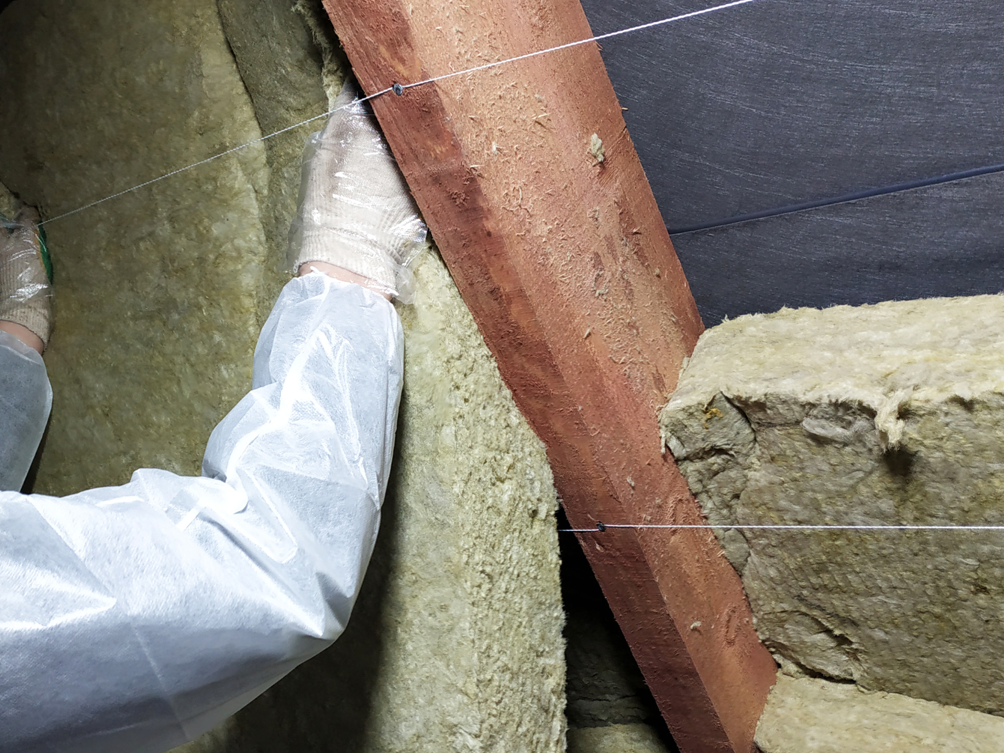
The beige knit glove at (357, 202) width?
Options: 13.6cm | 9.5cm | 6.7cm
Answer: 9.5cm
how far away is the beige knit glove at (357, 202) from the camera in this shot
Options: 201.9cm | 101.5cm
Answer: 101.5cm
